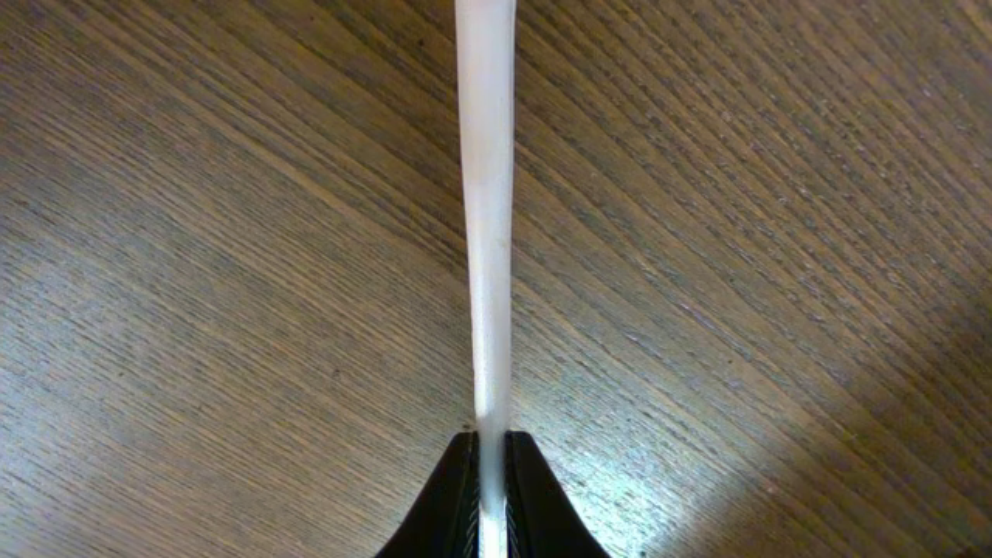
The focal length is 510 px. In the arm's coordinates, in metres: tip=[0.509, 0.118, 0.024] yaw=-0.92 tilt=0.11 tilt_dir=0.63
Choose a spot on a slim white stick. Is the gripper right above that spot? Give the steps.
Slim white stick: pixel (484, 36)
Going straight down, the gripper lands at: (493, 381)
Offset right in the picture ~ -0.002 m
Offset up in the picture ~ 0.075 m
Picture right, in the arm's axes = (cos(yaw), sin(yaw)) = (cos(-0.92), sin(-0.92)) = (0.606, -0.796)
Picture up, in the arm's axes = (-sin(yaw), cos(yaw)) = (0.796, 0.606)
Move = offset right * picture right + offset up * picture up = -0.002 * (0.606, -0.796) + 0.075 * (0.796, 0.606) = (0.058, 0.047) m
Goal = tip + move = (0.509, 0.118) + (0.058, 0.047) = (0.567, 0.165) m
Distance to move = sqrt(0.058**2 + 0.047**2) = 0.075 m
Lined up (within 0.02 m)? 0.075 >= 0.02, so no
